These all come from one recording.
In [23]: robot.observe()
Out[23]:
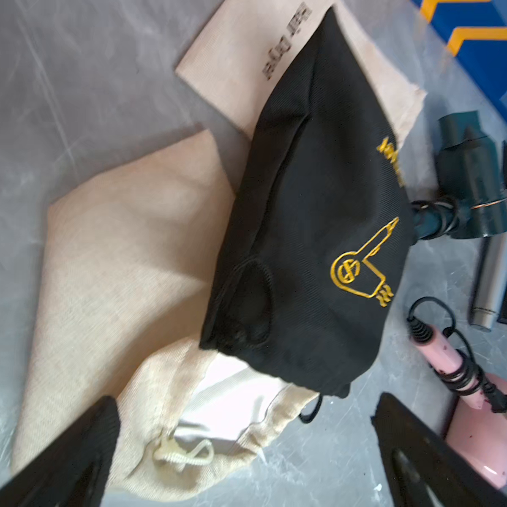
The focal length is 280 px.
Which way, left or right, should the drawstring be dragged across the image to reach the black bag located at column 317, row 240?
right
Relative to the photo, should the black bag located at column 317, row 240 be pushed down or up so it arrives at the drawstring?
down
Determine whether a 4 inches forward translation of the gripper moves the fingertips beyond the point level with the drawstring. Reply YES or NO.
YES
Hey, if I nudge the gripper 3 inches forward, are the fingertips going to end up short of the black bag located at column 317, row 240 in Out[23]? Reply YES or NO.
YES
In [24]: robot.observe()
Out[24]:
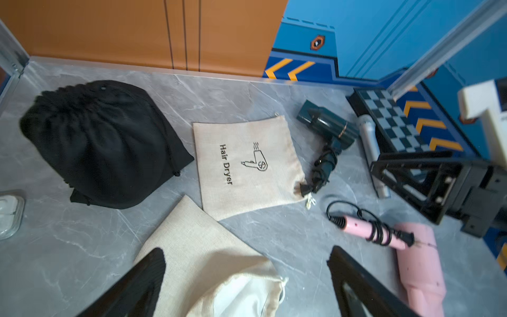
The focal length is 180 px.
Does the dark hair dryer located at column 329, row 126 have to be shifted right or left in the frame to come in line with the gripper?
left
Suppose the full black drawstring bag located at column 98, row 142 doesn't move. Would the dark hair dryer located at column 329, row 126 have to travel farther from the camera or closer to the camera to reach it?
closer
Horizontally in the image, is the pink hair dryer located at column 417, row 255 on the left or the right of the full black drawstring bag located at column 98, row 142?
right
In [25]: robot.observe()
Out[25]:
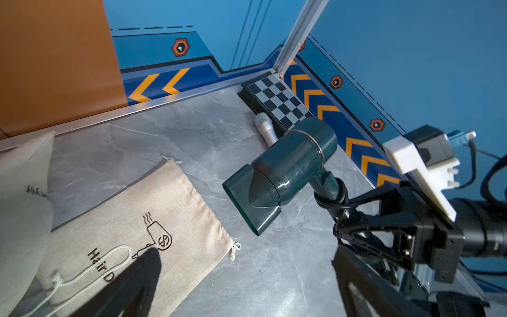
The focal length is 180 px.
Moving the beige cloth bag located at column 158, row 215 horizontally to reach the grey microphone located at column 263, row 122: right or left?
right
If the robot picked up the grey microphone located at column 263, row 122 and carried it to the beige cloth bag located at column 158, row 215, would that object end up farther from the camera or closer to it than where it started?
closer
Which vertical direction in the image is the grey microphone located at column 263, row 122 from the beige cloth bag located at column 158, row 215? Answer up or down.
up
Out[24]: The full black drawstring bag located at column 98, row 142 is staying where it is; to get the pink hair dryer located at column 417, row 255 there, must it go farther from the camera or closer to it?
closer
